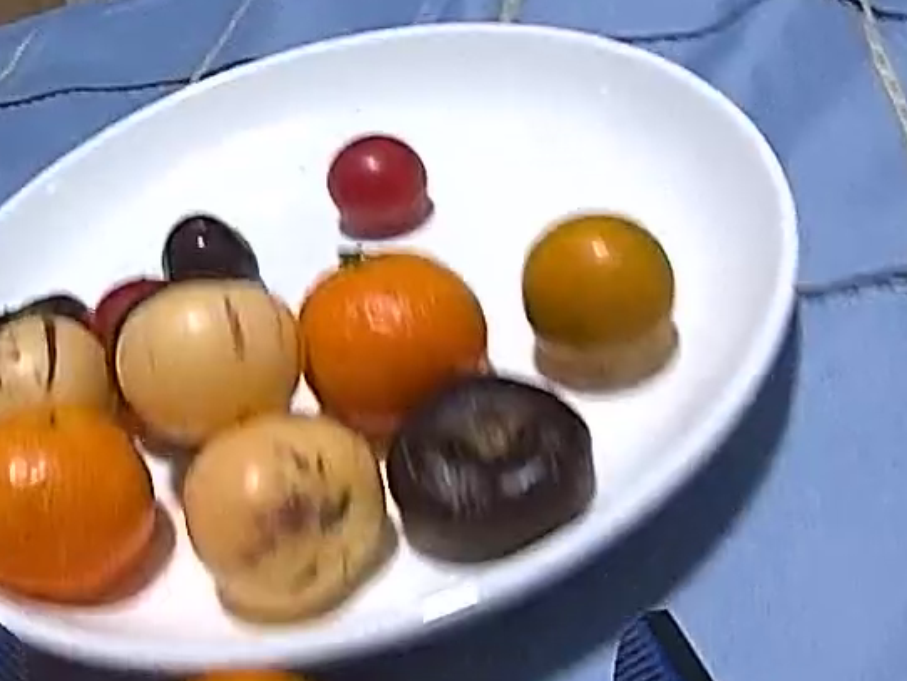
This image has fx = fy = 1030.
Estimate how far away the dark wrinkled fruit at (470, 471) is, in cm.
21.2
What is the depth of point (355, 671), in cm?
21.3
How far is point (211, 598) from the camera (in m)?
0.228
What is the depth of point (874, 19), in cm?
34.3
